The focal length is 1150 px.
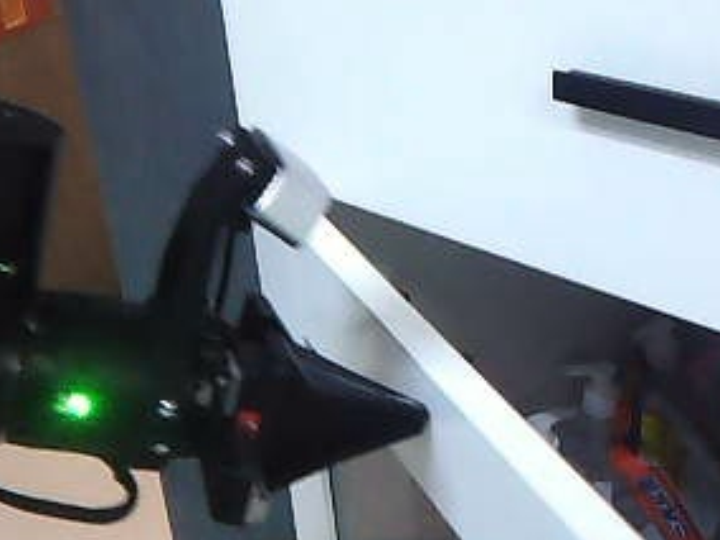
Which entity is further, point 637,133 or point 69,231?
point 69,231

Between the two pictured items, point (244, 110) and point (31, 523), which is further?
point (31, 523)

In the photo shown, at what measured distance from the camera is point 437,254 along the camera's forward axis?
0.77 meters

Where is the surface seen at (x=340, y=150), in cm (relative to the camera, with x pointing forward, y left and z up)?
(59.2, 0.9, 6.1)

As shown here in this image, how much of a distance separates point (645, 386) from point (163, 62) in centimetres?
67.7

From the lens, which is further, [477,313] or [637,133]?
[477,313]

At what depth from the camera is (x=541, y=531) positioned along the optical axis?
37.0cm

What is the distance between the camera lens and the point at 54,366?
408 millimetres

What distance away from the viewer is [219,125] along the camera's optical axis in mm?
1325

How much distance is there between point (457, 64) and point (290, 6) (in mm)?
110

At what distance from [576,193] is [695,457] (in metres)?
0.46

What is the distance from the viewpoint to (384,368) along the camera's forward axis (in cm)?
49.5

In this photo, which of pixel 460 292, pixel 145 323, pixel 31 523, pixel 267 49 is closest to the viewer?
pixel 145 323

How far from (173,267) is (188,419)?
5.4cm

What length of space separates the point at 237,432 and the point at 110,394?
0.04 m

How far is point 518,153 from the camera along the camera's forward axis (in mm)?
502

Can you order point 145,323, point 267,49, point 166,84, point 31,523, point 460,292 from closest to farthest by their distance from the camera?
1. point 145,323
2. point 267,49
3. point 460,292
4. point 166,84
5. point 31,523

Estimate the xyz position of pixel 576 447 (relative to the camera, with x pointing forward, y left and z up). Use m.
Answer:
(0.876, -0.167, -0.137)

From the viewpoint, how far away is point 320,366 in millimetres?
440

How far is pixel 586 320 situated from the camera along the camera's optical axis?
0.94 m

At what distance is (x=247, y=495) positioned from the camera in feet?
1.35

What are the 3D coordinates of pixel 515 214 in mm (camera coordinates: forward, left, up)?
(518, -71, 25)

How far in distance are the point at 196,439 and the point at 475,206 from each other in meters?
0.19
